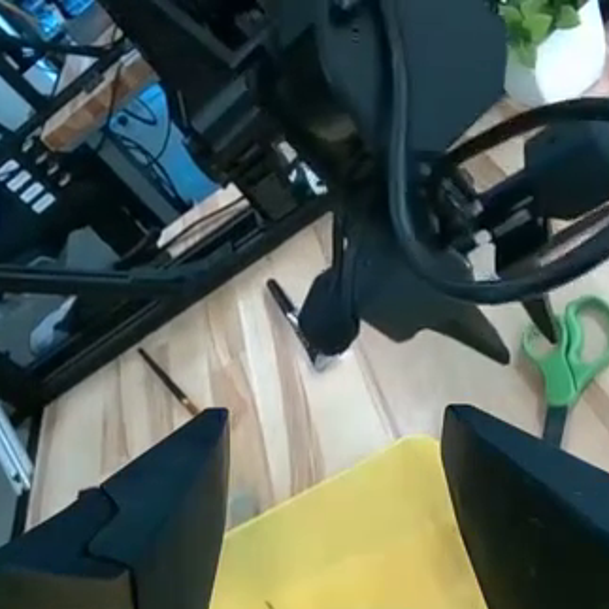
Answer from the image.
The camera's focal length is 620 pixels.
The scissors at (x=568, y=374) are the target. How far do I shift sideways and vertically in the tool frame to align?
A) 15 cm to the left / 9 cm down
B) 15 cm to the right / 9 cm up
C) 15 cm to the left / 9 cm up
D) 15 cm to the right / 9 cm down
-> D
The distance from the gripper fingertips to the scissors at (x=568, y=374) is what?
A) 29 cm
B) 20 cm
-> A
